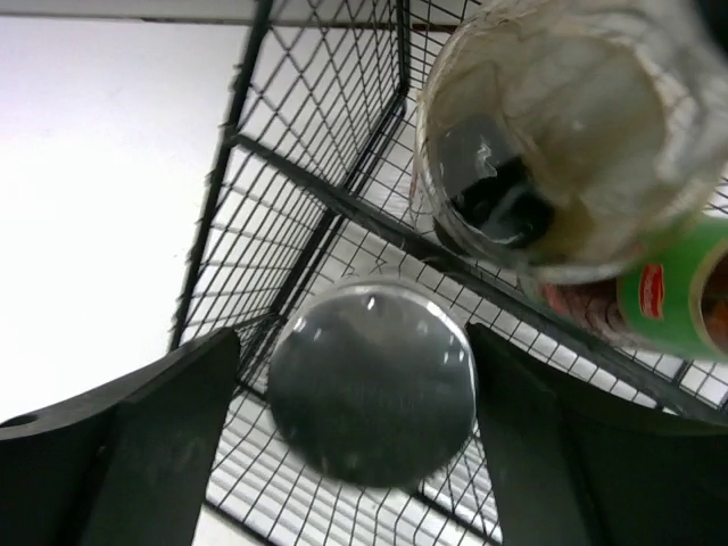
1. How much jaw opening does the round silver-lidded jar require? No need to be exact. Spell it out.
Five centimetres.
